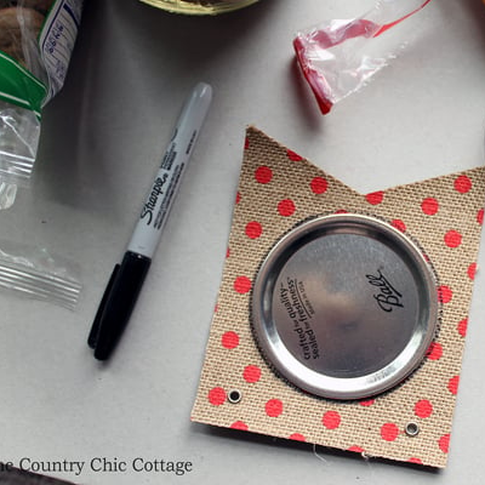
In camera coordinates, the burlap fabric square at (291, 406) has a depth of 0.48 m.
The mason jar flat lid at (344, 306) lies at a distance from the burlap fabric square at (291, 406) of about 0.05 m.
Seen from the camera, the mason jar flat lid at (344, 306) lies at a depth of 0.49 m.
From the lens, the spot at (256, 369) is about 0.48 m away.
The estimated distance from the spot at (438, 159) to the black sharpie marker at (147, 228) is 0.14 m.
